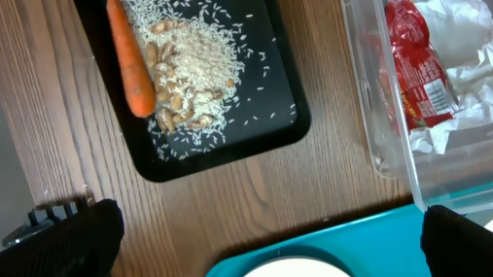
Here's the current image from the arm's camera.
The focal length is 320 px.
* **remaining stroke from the fingertips to the carrot seen at column 128, row 57 (centimeters):** 24
* **lateral correction for the carrot seen at column 128, row 57:** left
